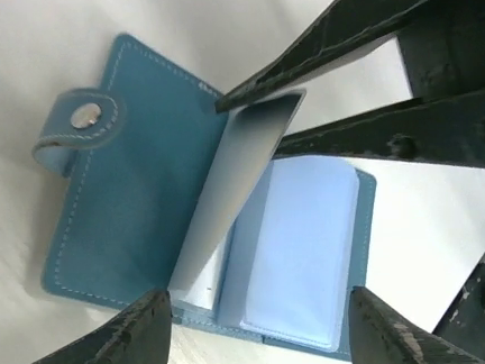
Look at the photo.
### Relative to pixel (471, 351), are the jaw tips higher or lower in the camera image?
higher

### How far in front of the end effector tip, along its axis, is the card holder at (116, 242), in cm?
3.2

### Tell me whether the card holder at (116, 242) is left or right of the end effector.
left

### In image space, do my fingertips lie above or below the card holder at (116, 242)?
below

